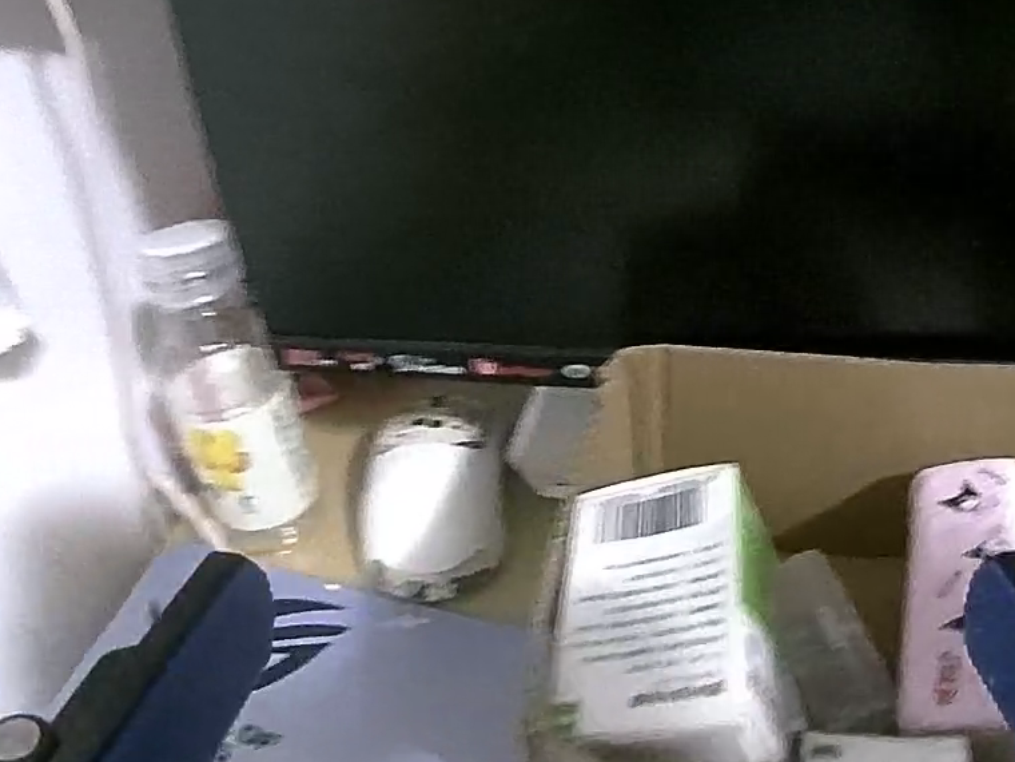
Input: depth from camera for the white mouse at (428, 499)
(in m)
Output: 0.327 m
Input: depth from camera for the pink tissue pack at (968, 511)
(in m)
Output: 0.252 m
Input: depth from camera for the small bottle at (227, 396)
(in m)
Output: 0.302 m
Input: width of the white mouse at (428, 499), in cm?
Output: 6.0 cm
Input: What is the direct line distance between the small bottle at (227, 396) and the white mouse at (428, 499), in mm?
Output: 92 mm
